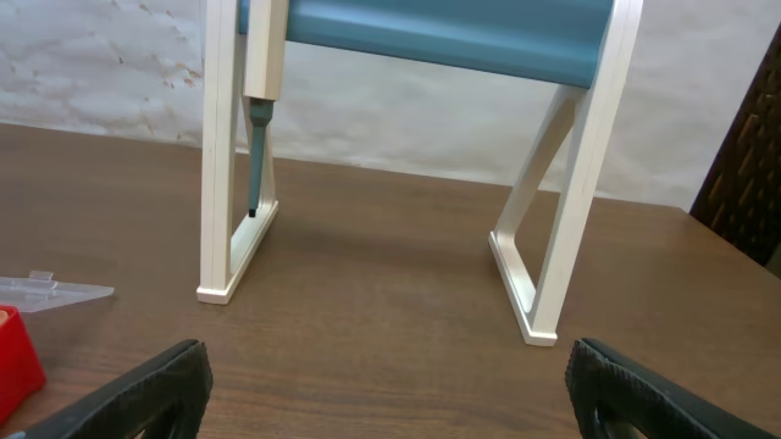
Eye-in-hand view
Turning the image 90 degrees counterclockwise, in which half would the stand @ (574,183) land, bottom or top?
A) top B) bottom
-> A)
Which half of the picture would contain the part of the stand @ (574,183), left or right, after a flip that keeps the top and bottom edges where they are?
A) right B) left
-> B)
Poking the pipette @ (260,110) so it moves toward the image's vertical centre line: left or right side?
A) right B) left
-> B)
